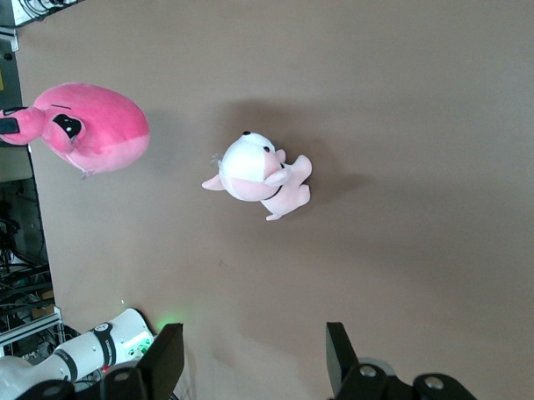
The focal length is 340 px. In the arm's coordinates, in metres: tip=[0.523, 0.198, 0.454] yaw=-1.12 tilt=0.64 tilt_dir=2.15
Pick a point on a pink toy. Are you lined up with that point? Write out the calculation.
Pink toy: pixel (255, 175)
Where the gripper would land if it went straight down: (441, 202)
Gap right in the image ≈ -0.243 m
Gap up in the image ≈ 0.044 m
Image right, in the arm's axes = (cos(yaw), sin(yaw)) = (cos(-1.12), sin(-1.12)) = (0.436, -0.900)
Image up, in the arm's axes = (-sin(yaw), cos(yaw)) = (0.900, 0.436)
Move = gap right × image right + gap up × image up = -0.243 × (0.436, -0.900) + 0.044 × (0.900, 0.436) = (-0.066, 0.238) m
Target = tip + move = (0.523, 0.198) + (-0.066, 0.238) = (0.457, 0.436) m
Distance to move = √((-0.066)² + 0.238²) = 0.247 m
Lined up (within 0.02 m)? 0.247 ≥ 0.02, so no
